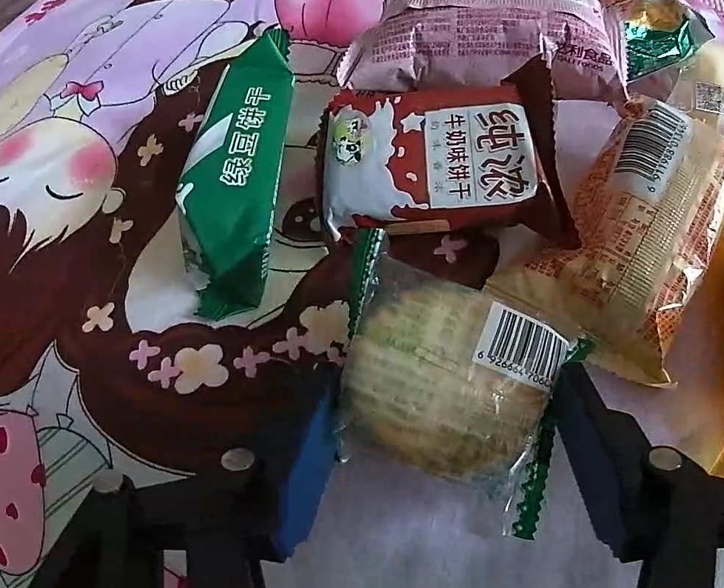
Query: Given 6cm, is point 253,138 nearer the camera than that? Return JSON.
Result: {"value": false}
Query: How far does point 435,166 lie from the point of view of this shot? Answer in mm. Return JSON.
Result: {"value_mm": 126}
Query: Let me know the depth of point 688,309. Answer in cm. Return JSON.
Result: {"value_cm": 12.7}
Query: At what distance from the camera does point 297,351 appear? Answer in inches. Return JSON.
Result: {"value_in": 5.2}
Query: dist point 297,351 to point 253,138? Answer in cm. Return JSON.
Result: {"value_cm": 6.2}
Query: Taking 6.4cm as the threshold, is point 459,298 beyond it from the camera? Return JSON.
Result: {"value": true}
